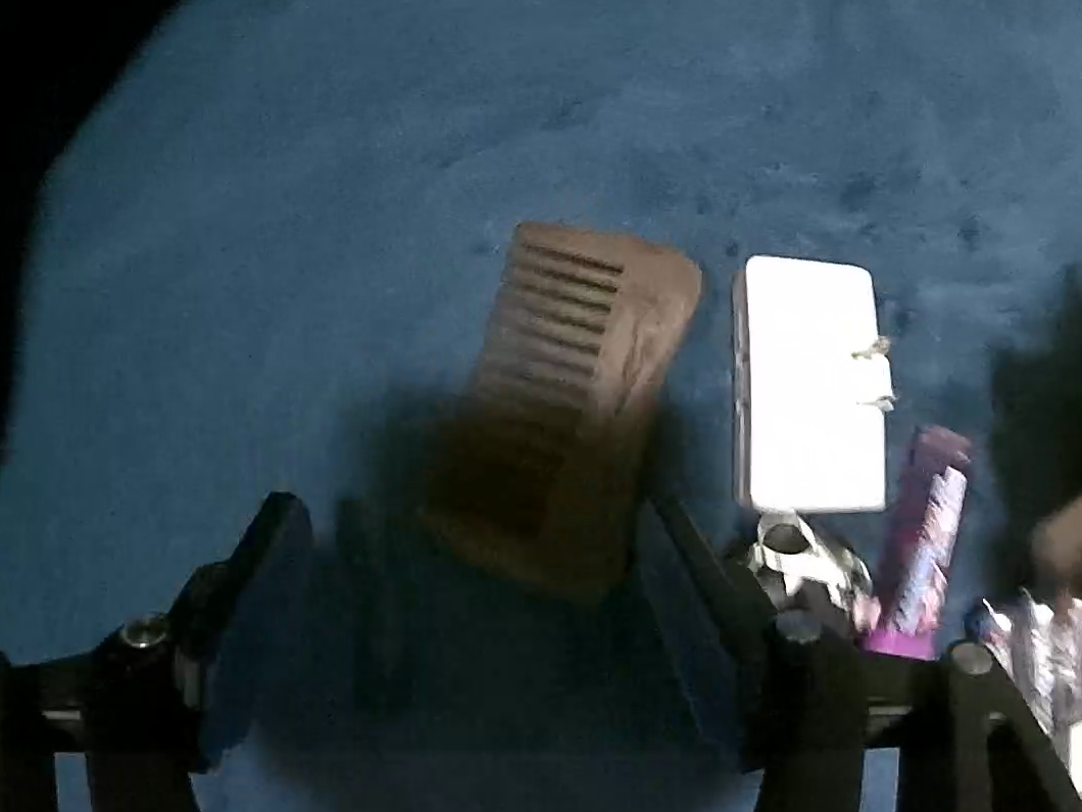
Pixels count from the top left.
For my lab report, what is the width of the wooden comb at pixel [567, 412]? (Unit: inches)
1.7 inches
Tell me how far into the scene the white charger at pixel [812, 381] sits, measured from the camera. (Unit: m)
0.131 meters
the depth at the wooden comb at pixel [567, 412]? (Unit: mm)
140 millimeters
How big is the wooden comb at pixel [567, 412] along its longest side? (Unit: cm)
8.4 centimeters
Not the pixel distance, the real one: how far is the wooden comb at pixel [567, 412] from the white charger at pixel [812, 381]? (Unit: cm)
5.8 centimeters
